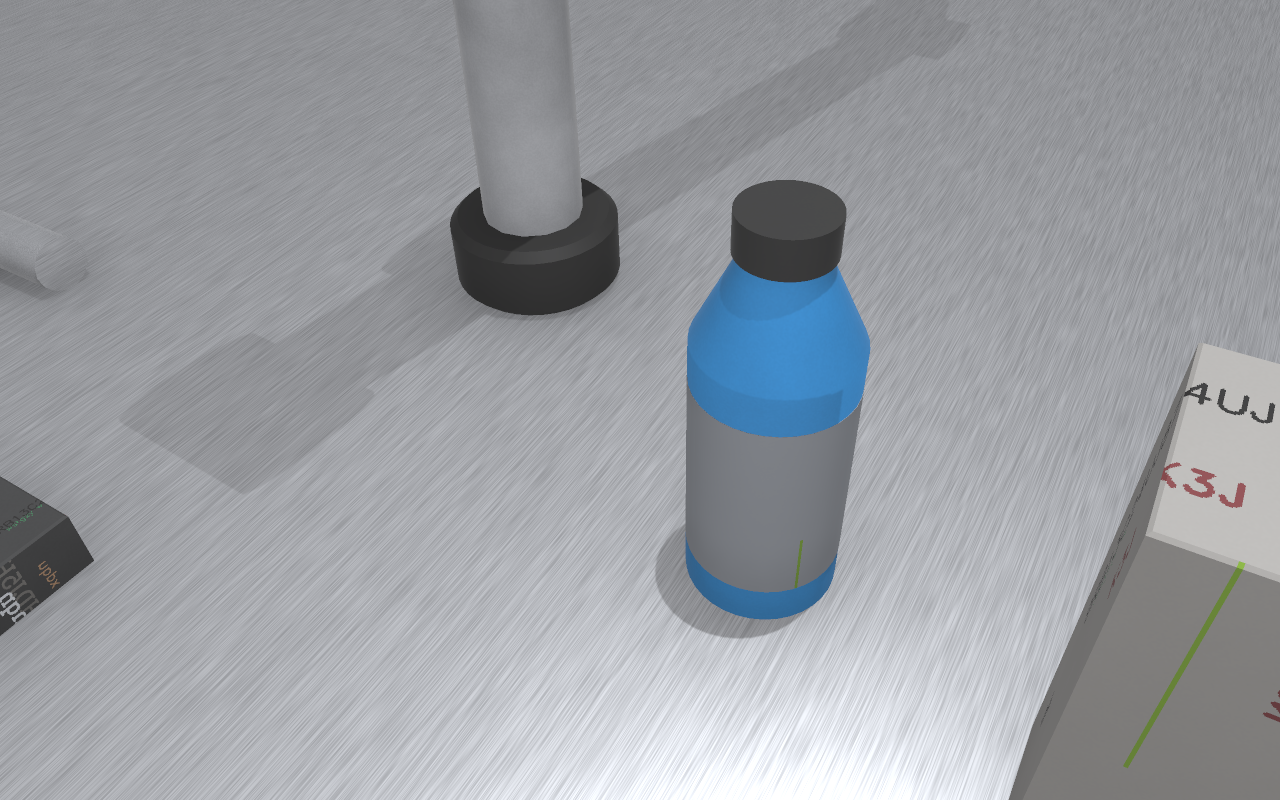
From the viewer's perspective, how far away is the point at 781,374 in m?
0.28

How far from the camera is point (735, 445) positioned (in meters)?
0.30

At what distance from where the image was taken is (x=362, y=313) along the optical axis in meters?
0.48

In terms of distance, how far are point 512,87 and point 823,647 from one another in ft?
0.81

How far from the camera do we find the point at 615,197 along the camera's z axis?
0.55 metres

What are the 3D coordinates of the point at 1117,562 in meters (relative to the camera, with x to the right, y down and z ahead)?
(0.100, 0.034, 0.216)

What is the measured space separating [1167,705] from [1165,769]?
20 millimetres

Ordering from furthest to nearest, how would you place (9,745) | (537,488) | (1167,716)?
(537,488) → (9,745) → (1167,716)

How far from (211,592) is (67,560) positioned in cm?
5.2

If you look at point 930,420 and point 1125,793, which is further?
point 930,420

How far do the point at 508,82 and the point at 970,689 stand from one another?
28.4 cm

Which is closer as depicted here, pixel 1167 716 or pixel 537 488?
pixel 1167 716

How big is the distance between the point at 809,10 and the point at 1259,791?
645mm

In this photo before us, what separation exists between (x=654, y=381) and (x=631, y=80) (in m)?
0.29

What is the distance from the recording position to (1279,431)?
19.3cm

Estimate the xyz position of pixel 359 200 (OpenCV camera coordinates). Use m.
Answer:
(-0.152, -0.108, 0.557)

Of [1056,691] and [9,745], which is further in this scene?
[9,745]

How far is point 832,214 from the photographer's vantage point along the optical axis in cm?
26.8

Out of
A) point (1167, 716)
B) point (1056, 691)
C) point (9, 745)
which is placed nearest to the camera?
point (1167, 716)

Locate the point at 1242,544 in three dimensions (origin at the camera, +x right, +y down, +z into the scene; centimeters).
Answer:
(10.2, 2.4, 17.3)

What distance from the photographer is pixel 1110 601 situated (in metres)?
0.20

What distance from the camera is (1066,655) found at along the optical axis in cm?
27.3

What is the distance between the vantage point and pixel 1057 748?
0.728 feet
